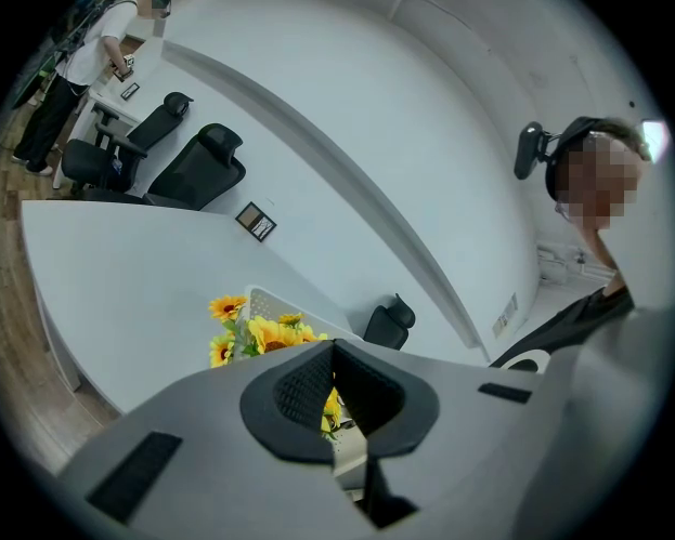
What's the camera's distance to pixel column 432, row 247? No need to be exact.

103 centimeters

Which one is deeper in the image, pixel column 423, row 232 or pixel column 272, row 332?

pixel column 423, row 232

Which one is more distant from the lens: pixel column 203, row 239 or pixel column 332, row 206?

pixel column 332, row 206

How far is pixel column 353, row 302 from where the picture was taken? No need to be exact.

117 centimeters

